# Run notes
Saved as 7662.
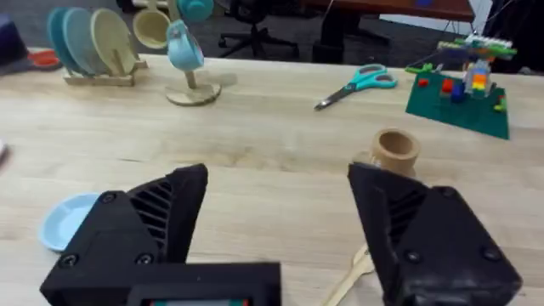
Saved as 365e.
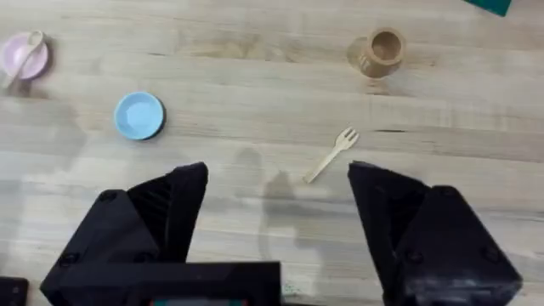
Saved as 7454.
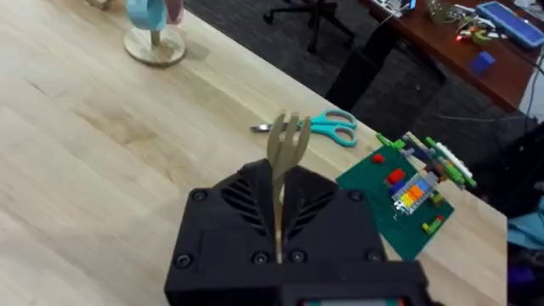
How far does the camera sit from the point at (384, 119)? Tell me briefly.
Its depth is about 78.8 inches.

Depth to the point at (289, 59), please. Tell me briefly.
I'd say 80.8 inches.

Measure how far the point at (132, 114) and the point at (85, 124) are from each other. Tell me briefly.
About 2.4 inches, straight-line.

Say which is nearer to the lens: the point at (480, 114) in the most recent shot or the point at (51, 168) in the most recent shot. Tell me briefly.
Going with the point at (51, 168) in the most recent shot.

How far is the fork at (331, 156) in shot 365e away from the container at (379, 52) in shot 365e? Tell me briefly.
About 7.1 inches, straight-line.

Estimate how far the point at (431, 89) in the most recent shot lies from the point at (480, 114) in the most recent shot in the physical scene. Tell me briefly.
Around 17.1 inches, point to point.

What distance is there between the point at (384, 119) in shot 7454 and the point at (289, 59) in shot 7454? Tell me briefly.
roughly 28.9 inches

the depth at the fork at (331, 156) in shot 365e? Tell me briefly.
That's 19.4 inches.

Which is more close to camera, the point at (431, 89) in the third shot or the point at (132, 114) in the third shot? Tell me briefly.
It's the point at (132, 114) in the third shot.

